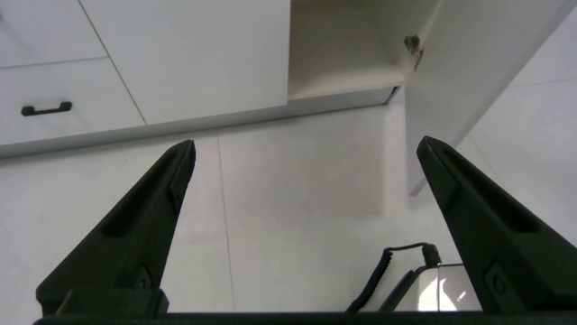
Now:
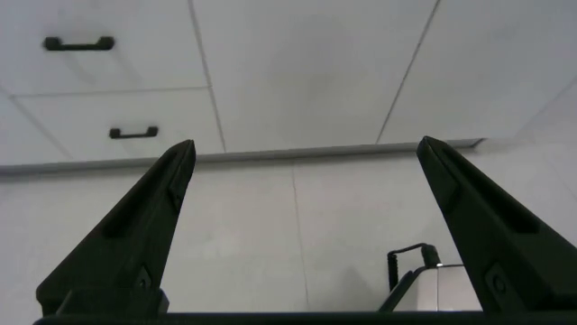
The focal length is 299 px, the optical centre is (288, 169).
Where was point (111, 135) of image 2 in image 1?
[23, 113]
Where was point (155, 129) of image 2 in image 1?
[69, 104]
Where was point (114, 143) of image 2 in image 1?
[29, 121]
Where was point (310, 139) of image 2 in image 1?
[222, 106]
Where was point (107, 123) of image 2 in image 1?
[18, 101]
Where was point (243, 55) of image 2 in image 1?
[129, 23]
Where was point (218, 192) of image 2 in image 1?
[145, 166]
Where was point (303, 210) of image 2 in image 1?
[225, 174]
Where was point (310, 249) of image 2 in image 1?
[230, 207]
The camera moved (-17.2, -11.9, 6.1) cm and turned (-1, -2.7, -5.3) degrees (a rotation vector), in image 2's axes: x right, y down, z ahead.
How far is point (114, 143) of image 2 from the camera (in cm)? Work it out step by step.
In image 1: (29, 121)
Lens distortion: small
Corrected for the turn = (29, 121) rotated by (1, 2.7, 5.3) degrees = (57, 95)
Disparity in x = 57 - 114 = -57 px
Pixels from centre = 57 - 288 = -231 px
Depth = (focal length * move right - pixels from centre * move ahead) / disparity = (299 * (-17.2) - (-231) * 6.1) / (-57) = (-5142.8 - (-1409.1)) / (-57) = -3733.7 / (-57) = 65.5 cm
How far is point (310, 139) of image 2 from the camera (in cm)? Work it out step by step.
In image 1: (222, 106)
Lens distortion: small
Corrected for the turn = (222, 106) rotated by (1, 2.7, 5.3) degrees = (243, 96)
Disparity in x = 243 - 310 = -67 px
Pixels from centre = 243 - 288 = -45 px
Depth = (focal length * move right - pixels from centre * move ahead) / disparity = (299 * (-17.2) - (-45) * 6.1) / (-67) = (-5142.8 - (-274.5)) / (-67) = -4868.3 / (-67) = 72.7 cm
